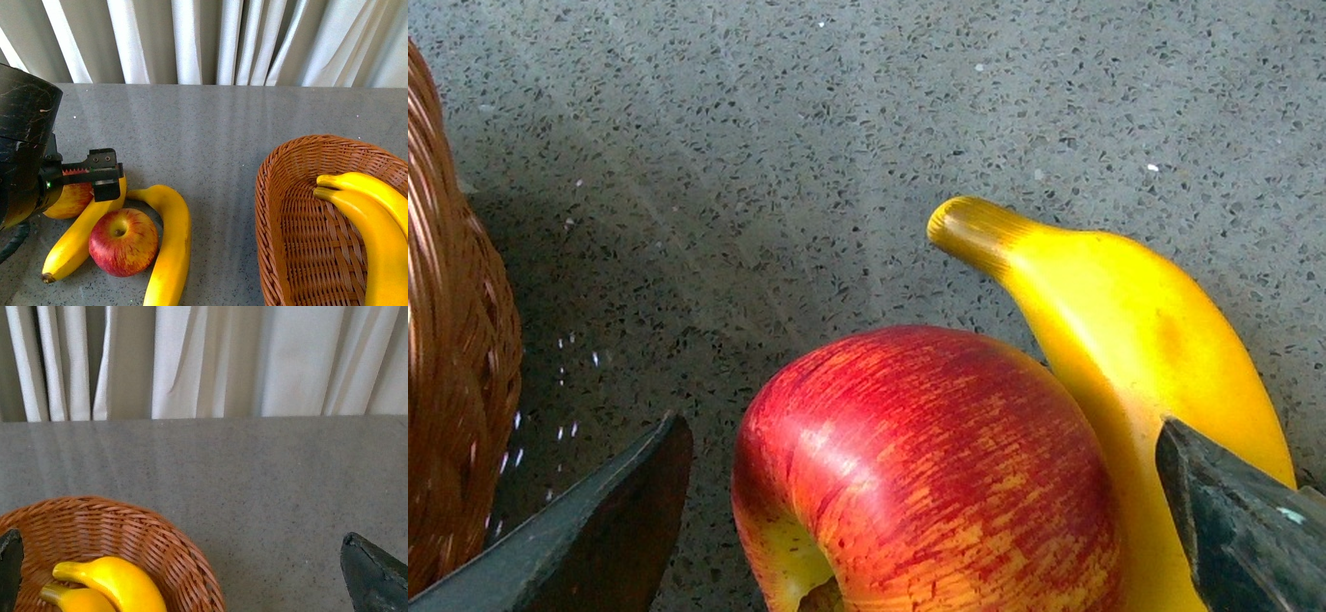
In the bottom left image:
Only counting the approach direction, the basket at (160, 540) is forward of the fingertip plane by 7.2 inches.
